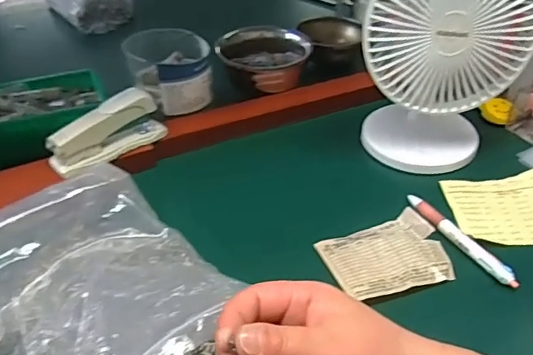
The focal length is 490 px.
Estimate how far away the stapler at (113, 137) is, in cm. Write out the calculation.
Edge pixels: (50, 152), (157, 106)
Real size across the line of sight ≈ 12.3 cm
Size in the image = √((157 - 50)² + (152 - 106)²) = 116 px
Distance = focal length · real size / size in the image = 490 · 12.3 / 116 = 52.0 cm
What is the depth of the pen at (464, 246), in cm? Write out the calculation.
Edge pixels: (407, 197), (519, 287)
Real size across the line of sight ≈ 13.8 cm
Size in the image = √((519 - 407)² + (287 - 197)²) = 144 px
Distance = focal length · real size / size in the image = 490 · 13.8 / 144 = 47.0 cm
